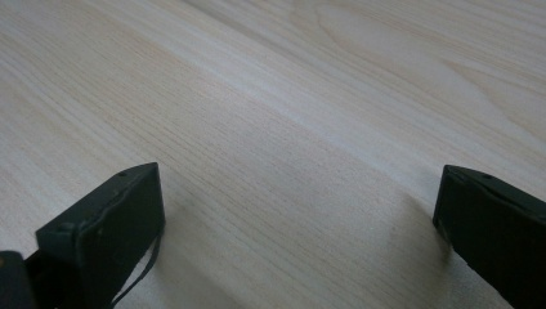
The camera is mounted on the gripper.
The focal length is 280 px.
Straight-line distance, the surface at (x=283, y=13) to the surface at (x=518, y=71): 11.7 cm.
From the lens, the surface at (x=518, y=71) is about 13.1 cm away.
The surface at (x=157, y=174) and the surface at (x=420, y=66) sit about 12.5 cm from each other.
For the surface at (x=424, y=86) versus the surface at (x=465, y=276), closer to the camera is the surface at (x=465, y=276).
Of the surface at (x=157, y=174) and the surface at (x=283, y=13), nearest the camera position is the surface at (x=157, y=174).
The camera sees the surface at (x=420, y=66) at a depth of 13.2 cm.
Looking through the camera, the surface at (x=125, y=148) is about 11.3 cm away.
